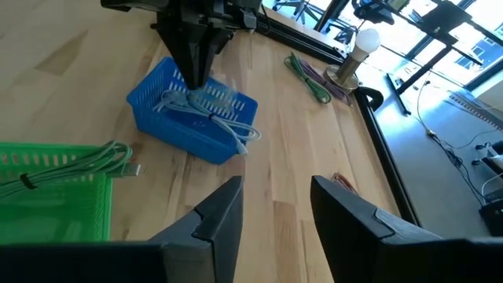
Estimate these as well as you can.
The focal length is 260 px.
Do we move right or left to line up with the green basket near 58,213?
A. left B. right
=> A.
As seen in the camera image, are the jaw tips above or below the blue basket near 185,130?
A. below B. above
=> A.
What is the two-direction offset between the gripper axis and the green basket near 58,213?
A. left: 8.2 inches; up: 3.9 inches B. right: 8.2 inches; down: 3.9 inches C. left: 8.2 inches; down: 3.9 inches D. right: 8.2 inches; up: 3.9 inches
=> C.
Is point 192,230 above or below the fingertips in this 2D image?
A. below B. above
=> A.
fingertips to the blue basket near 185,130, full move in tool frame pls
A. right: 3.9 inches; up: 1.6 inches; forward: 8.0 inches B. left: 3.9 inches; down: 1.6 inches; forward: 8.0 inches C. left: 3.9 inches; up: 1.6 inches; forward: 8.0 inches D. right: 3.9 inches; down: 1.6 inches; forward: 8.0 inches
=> B.
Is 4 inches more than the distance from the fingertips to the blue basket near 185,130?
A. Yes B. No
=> B.
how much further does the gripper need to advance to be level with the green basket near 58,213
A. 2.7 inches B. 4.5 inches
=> B.
